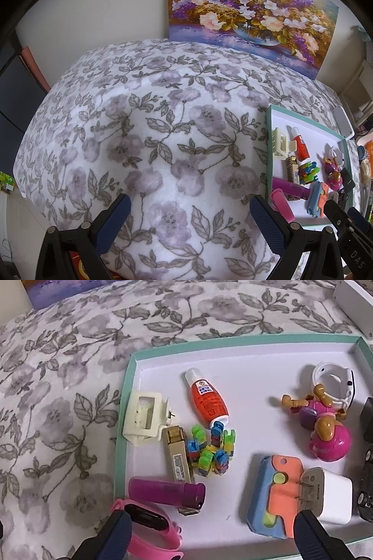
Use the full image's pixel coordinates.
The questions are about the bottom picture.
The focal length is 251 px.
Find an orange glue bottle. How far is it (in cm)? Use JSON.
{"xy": [208, 399], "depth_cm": 24.0}
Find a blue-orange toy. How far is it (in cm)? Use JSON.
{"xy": [273, 497], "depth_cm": 19.7}
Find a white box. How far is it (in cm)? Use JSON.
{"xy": [363, 307], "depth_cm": 27.5}
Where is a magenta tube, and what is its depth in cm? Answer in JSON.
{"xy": [167, 491], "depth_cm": 19.7}
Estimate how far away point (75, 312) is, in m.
0.386
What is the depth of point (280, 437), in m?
0.239
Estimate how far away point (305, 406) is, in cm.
22.4
